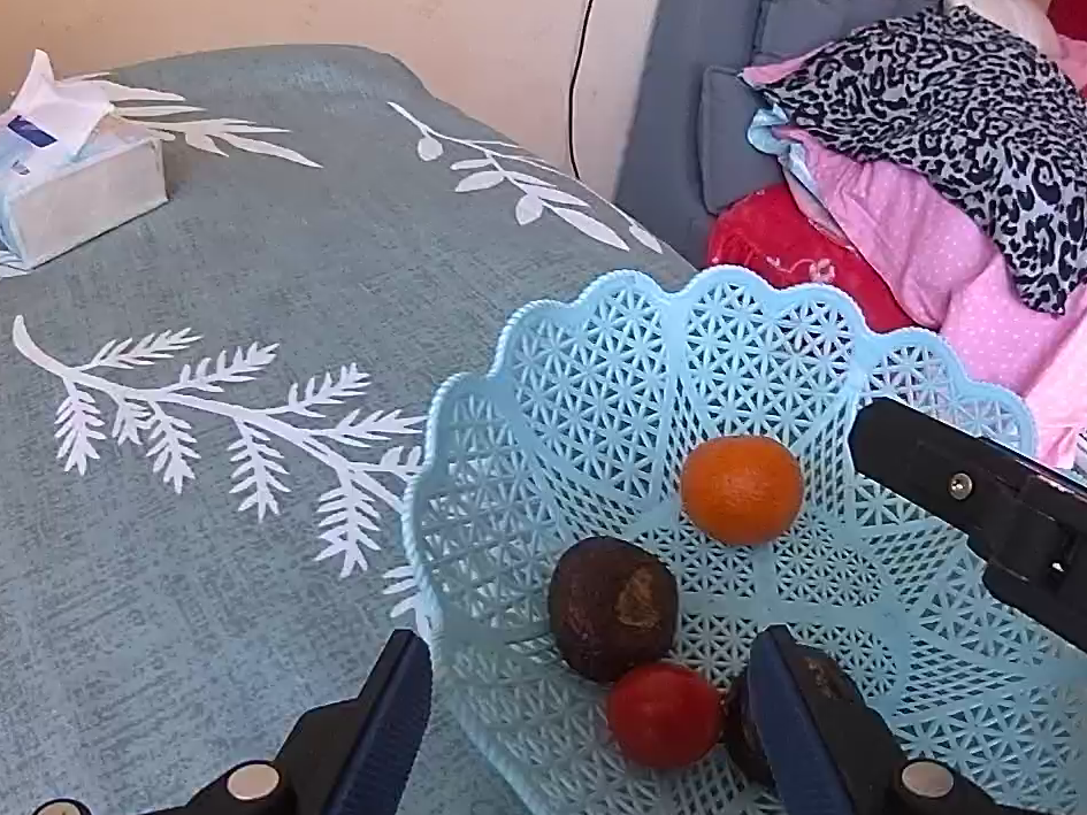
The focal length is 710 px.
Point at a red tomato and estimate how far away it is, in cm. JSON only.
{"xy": [665, 714], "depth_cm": 16.0}
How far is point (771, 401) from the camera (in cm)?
25.6
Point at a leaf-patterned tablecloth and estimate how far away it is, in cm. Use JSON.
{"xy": [137, 507], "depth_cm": 19.3}
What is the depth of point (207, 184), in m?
0.325
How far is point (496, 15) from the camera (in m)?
1.142
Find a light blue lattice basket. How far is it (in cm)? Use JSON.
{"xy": [827, 346], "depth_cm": 25.2}
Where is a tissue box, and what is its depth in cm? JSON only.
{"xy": [56, 168], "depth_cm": 24.1}
